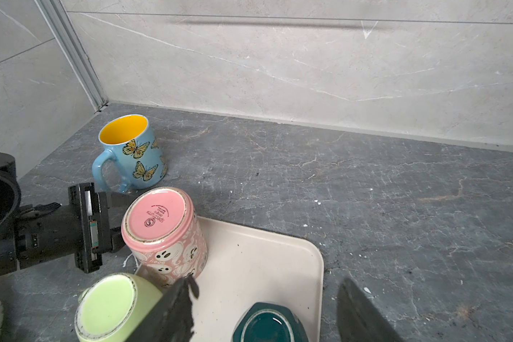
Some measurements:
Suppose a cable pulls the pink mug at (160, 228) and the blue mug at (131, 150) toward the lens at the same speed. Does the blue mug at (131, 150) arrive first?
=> no
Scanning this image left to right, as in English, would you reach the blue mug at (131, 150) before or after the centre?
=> before
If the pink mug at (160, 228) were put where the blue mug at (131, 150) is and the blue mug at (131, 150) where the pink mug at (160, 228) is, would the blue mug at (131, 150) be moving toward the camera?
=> yes
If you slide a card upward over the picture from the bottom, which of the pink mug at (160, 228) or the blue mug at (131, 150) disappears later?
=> the blue mug
